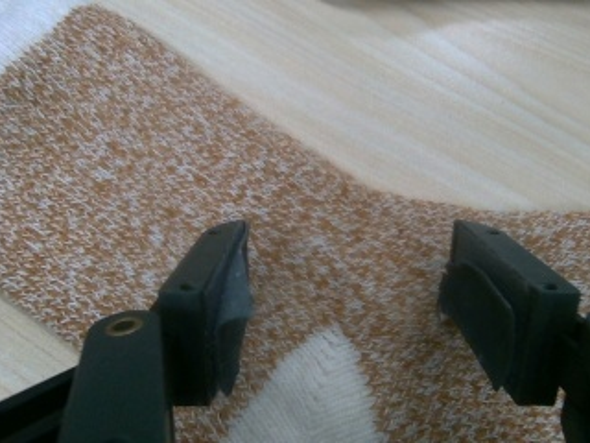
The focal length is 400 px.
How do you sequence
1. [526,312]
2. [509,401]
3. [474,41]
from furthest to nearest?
[474,41]
[509,401]
[526,312]

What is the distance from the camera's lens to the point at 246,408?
0.10 m

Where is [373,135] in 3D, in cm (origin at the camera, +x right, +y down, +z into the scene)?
(2.7, -3.0, 13.8)

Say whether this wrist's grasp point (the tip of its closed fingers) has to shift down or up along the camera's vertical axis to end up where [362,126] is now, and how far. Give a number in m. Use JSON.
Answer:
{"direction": "up", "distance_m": 0.040}

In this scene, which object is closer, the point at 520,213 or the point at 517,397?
the point at 517,397

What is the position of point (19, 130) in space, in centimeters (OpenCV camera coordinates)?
(-9.5, -3.1, 14.1)

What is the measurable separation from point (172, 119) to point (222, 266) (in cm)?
8.3

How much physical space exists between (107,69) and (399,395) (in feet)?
0.47

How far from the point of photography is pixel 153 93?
0.476 ft

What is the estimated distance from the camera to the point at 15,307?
0.407ft

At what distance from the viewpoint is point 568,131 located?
136 millimetres

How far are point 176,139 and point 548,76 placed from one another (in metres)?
0.14

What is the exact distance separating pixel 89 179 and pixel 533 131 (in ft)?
0.50

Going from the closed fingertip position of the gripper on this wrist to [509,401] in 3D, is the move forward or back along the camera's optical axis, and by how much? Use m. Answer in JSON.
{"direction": "back", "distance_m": 0.021}

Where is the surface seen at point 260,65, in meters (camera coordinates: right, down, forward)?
(-0.012, -0.058, 0.149)

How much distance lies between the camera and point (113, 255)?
0.13 m

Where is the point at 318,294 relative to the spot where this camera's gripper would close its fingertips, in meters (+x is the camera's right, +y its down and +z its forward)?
(-0.007, 0.015, 0.007)

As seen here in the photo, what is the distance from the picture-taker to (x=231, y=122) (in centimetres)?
14.0

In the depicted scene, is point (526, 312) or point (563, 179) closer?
point (526, 312)

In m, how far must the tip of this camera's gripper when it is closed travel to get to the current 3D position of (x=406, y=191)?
0.04

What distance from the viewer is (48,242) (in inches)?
5.06

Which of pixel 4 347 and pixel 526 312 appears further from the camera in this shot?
pixel 4 347

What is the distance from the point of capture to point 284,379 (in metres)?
0.11

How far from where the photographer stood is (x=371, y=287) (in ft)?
0.35

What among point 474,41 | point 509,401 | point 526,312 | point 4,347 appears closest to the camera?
point 526,312

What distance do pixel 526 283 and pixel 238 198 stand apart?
0.09 meters
